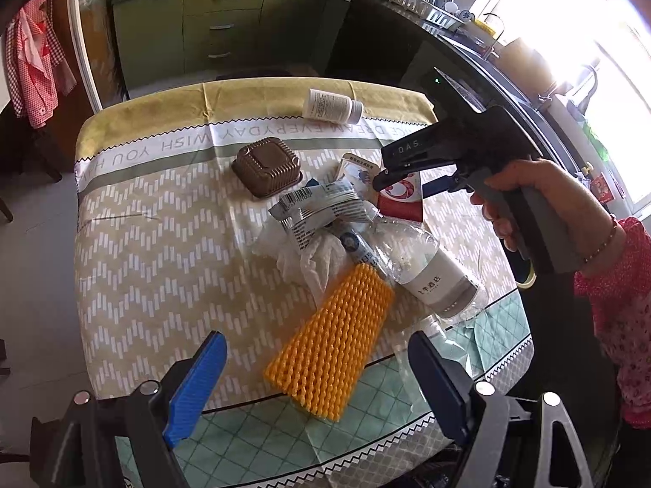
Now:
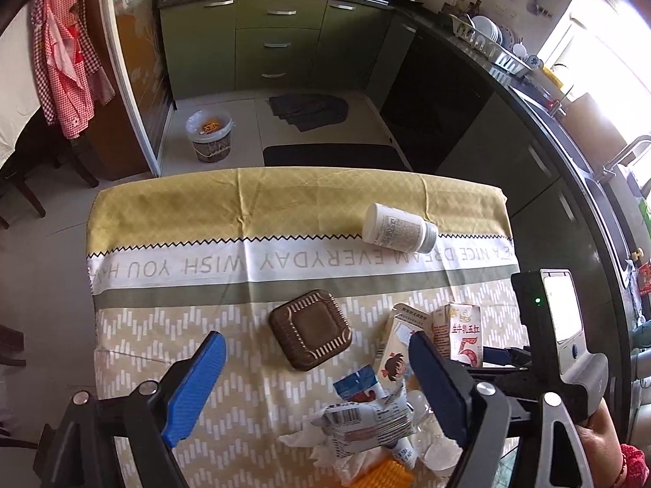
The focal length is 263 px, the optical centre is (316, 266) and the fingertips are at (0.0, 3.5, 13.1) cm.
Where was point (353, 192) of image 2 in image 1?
[292, 89]
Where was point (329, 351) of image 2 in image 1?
[283, 172]
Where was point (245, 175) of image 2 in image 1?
[208, 85]
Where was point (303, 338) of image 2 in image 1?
[260, 163]
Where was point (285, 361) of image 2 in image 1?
[247, 193]
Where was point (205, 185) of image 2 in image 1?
[177, 94]
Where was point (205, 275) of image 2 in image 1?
[179, 148]
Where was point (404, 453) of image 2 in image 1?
[370, 256]
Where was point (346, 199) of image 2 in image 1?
[287, 95]
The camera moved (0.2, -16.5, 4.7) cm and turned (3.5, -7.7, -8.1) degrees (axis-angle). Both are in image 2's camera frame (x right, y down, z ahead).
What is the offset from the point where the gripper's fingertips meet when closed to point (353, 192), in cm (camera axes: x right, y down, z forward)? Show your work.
Match in image 1: (292, 89)
Lens distortion: too large to triangulate
Depth ≈ 31.3 cm
Right of the camera ≈ 4.6 cm
Down from the camera ≈ -9.2 cm
From the fingertips = (right, down, depth) - fingertips = (4.6, -9.2, 31.3) - (0.0, 3.5, 13.1) = (4.6, -12.7, 18.2) cm
Would the fingertips close on that exact spot? no
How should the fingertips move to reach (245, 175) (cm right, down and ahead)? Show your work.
Match in image 1: (208, 85)
Lens distortion: too large to triangulate
Depth ≈ 28.5 cm
Right of the camera ≈ -8.3 cm
Down from the camera ≈ -10.6 cm
From the fingertips = (right, down, depth) - fingertips = (-8.3, -10.6, 28.5) - (0.0, 3.5, 13.1) = (-8.3, -14.1, 15.4) cm
Would the fingertips close on that exact spot? no
